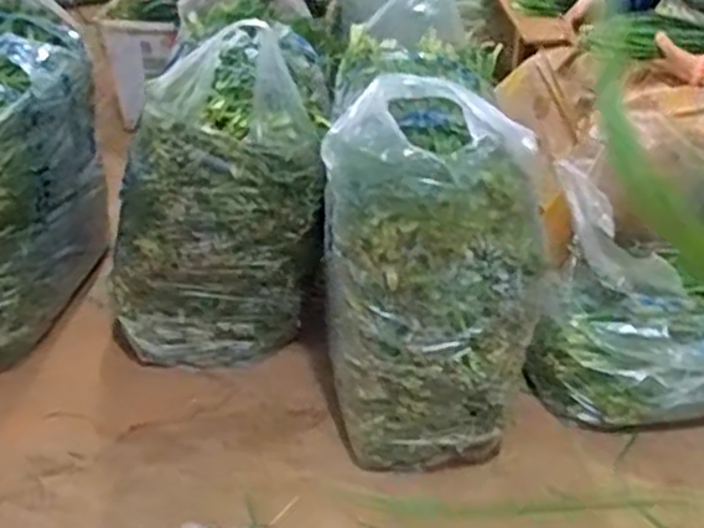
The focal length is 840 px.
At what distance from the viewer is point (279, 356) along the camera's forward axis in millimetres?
1676

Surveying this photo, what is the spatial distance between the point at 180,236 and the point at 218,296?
0.147 metres

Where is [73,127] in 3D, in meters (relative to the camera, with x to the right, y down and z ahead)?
(-0.548, -0.270, 1.655)

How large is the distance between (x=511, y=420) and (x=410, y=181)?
560 millimetres

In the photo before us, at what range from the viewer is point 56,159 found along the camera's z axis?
1.628 meters

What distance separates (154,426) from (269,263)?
14.66 inches

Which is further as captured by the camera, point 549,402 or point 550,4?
point 550,4

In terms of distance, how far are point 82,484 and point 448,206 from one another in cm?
77.1

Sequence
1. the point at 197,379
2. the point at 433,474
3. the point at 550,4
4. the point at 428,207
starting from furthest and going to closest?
1. the point at 550,4
2. the point at 197,379
3. the point at 433,474
4. the point at 428,207

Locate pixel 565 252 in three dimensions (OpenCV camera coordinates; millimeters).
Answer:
(425, -23, 1660)

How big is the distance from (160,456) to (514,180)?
0.797 metres

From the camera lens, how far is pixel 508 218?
4.078 feet

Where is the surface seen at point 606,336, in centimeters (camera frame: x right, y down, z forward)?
(45.4, 12.9, 149.1)

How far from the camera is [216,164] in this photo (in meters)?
1.451

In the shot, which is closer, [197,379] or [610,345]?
[610,345]

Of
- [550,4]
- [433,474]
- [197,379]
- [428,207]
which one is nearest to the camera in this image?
[428,207]

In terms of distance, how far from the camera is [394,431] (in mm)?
1355

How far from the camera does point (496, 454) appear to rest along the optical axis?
1.482 meters

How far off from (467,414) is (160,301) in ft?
2.173

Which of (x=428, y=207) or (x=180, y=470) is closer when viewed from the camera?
(x=428, y=207)

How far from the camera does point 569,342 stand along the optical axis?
59.35 inches

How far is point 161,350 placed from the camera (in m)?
1.685

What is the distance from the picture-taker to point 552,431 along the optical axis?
1.513 metres
